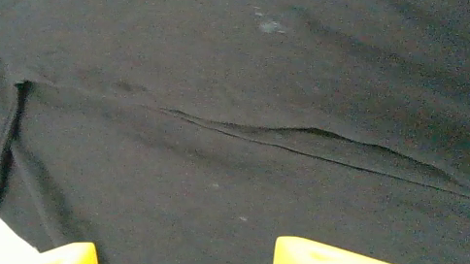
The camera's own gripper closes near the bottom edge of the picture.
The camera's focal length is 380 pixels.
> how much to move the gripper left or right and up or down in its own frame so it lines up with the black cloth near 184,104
0.2 centimetres right, 2.1 centimetres down
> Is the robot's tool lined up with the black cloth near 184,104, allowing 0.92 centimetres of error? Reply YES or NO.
NO
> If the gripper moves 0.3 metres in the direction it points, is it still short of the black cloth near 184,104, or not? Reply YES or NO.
NO
